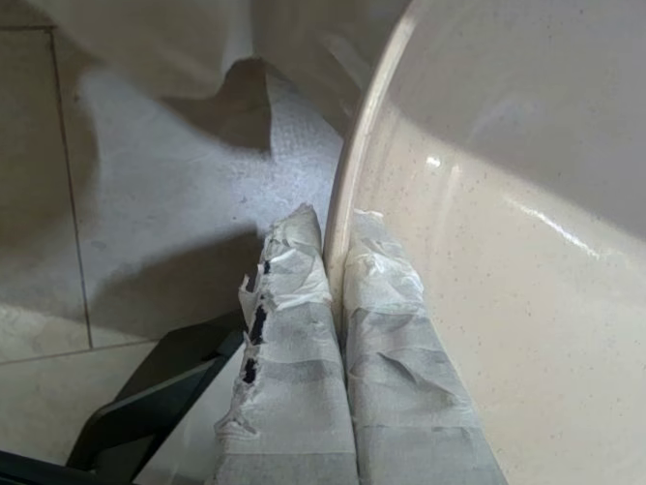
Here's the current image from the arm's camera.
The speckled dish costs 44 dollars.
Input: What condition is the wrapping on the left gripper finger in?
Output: It is torn and frayed, with dark patches showing through.
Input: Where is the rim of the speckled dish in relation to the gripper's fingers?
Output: The rim is between the two fingers.
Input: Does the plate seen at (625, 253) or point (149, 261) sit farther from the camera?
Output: Point (149, 261)
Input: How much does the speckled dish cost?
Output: The speckled dish costs 44 dollars.
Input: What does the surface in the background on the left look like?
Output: Pale tiles with dark joint lines
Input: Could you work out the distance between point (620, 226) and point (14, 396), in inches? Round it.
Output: 24 inches
